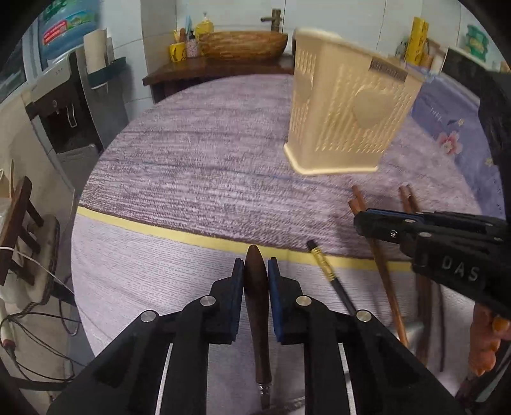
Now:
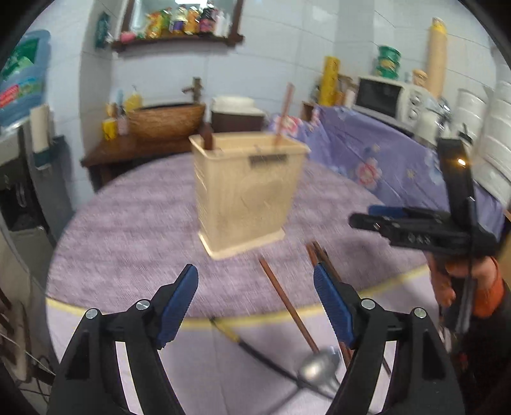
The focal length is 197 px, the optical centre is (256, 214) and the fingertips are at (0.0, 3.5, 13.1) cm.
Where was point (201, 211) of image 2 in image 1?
[295, 115]
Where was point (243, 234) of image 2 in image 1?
[341, 153]
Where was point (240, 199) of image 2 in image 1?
[351, 107]
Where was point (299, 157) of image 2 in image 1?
[417, 83]
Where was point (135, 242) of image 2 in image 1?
[201, 145]
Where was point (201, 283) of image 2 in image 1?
[282, 201]
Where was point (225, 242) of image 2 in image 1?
[318, 159]
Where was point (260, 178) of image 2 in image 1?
[376, 90]
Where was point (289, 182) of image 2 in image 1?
[401, 109]
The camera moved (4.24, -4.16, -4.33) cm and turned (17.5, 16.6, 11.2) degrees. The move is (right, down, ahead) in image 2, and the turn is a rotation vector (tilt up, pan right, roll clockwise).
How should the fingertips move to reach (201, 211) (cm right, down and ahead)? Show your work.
In image 1: (295, 115)
Lens distortion: too large to triangulate
Depth by eye: about 25.8 cm
Right of the camera: about -7.4 cm
Down from the camera: about -0.4 cm
Offset = (right, down, depth) - fingertips = (-7.4, -0.4, 25.8) - (0.0, 3.5, 13.1) = (-7.4, -3.9, 12.7) cm
Is that point where the fingertips would close? no
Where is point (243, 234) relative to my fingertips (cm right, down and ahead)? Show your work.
In image 1: (341, 153)
Lens distortion: too large to triangulate
Depth by eye: about 27.5 cm
Right of the camera = (x - centre x) * depth / focal length = (243 - 256) * 27.5 / 197 = -1.8 cm
Down from the camera = (y - centre y) * depth / focal length = (234 - 214) * 27.5 / 197 = 2.8 cm
Offset = (right, down, depth) - fingertips = (-1.8, 2.8, 27.5) - (0.0, 3.5, 13.1) = (-1.8, -0.7, 14.4) cm
Is that point where the fingertips would close? no
